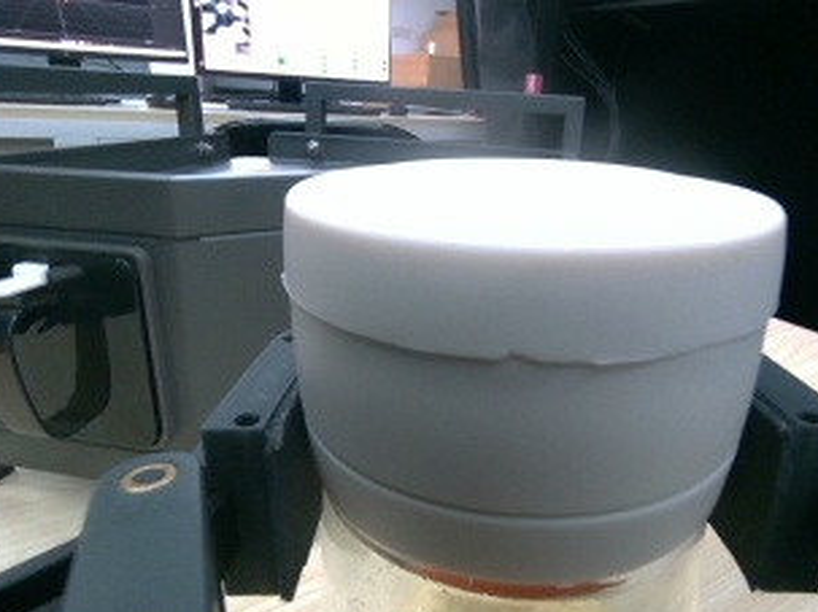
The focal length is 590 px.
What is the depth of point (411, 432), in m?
0.062
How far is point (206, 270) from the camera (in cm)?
20.1
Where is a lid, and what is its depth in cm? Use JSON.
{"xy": [538, 260], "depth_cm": 5.2}
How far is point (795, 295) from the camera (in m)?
1.289
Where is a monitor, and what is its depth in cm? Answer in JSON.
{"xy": [284, 41], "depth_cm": 178.3}
